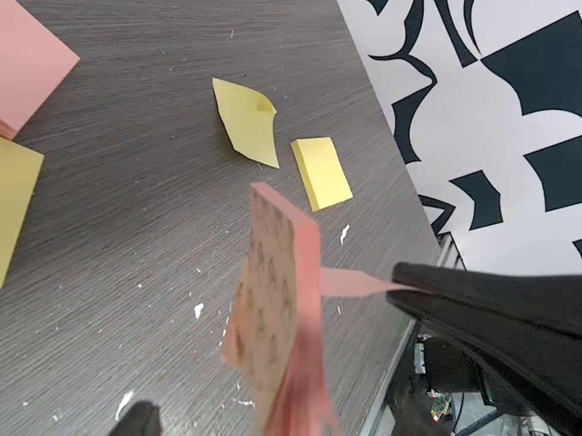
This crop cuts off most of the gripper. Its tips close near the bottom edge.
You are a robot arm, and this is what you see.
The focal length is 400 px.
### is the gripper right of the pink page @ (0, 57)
yes

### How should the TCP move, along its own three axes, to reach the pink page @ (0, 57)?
left 149 mm, up 55 mm, forward 168 mm

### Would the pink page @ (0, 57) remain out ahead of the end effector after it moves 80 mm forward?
yes

